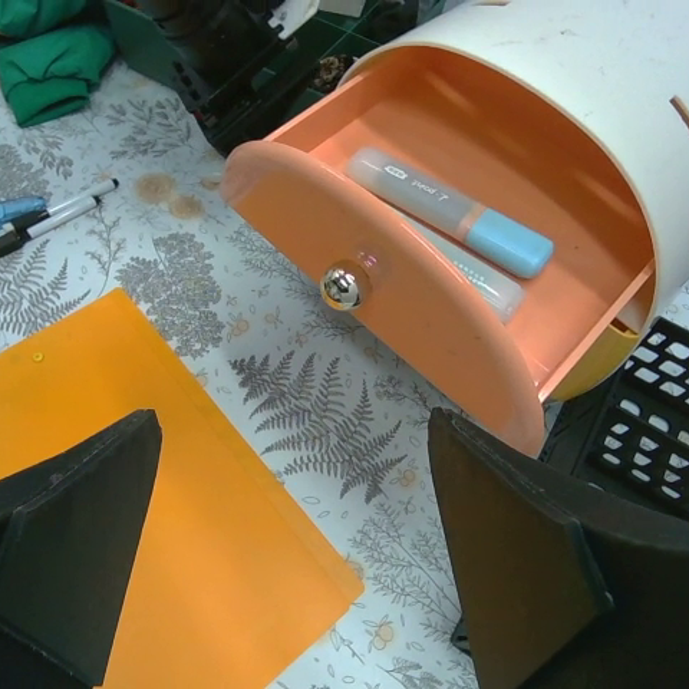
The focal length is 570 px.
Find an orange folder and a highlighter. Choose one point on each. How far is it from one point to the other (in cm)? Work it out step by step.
Orange folder: pixel (237, 584), depth ≈ 38.0 cm
Highlighter: pixel (518, 250), depth ≈ 27.5 cm
Offset in the image plane ≈ 25.5 cm
Depth offset = 38.0 - 27.5 = 10.5 cm
Distance = √(offset in the image plane² + depth offset²) = √(25.5² + 10.5²) = 27.6 cm
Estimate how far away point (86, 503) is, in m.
0.10
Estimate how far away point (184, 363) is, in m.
0.46
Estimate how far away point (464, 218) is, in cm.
28.5
